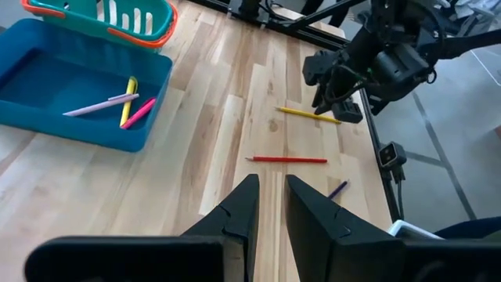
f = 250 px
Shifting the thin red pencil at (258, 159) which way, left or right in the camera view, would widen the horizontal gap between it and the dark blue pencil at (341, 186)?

Left.

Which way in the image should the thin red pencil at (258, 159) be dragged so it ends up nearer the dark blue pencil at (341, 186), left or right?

Right.

